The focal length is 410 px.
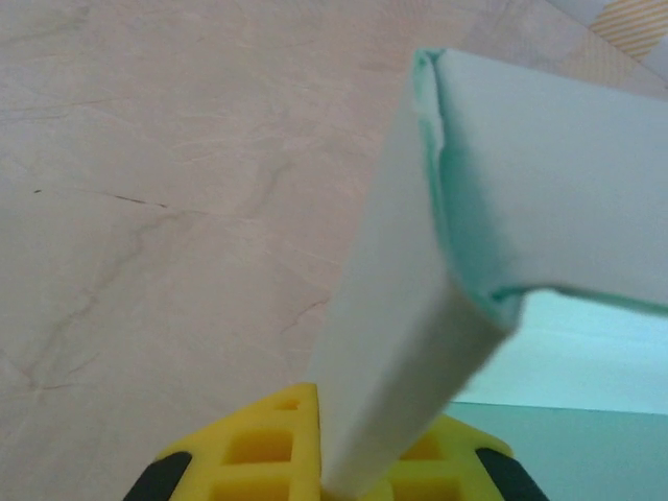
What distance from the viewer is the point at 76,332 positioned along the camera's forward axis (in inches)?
4.47

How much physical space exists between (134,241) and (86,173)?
36 millimetres

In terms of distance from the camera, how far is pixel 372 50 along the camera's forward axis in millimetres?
286

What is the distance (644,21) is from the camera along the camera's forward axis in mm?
532

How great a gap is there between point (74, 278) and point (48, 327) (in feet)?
0.055

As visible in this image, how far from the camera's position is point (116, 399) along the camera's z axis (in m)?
0.106

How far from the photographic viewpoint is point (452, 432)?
6.8 centimetres

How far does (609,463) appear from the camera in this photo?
132 mm

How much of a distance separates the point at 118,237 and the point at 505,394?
135mm

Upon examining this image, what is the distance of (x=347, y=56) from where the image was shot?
0.267m

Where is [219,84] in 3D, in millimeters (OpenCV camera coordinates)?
(-55, -85, 207)

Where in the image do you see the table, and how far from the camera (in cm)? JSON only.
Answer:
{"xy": [157, 209], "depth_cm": 14.8}

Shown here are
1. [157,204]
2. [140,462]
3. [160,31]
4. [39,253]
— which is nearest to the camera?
[140,462]

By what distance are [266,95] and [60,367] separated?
159 millimetres

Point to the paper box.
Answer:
[553, 177]

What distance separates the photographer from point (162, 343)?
0.119 m

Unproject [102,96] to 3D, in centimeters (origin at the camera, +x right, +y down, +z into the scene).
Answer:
(-9.8, -6.7, 17.6)

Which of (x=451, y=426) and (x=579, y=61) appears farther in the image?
(x=579, y=61)

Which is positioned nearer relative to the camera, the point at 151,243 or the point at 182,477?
the point at 182,477
